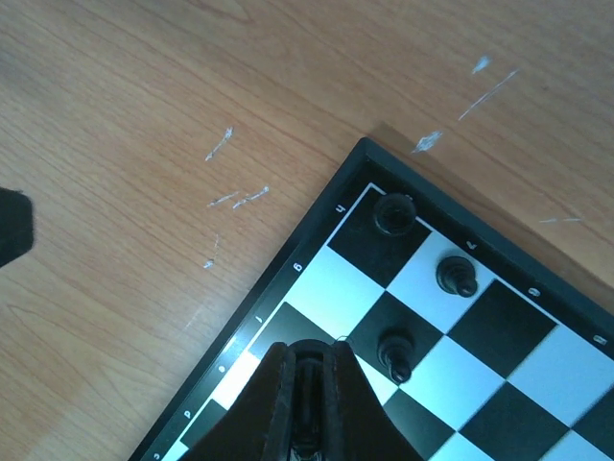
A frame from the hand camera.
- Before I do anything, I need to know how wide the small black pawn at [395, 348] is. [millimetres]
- 13 millimetres.
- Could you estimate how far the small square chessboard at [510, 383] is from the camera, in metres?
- 0.156 metres.
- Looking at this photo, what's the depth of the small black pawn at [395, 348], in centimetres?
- 15.5 centimetres.
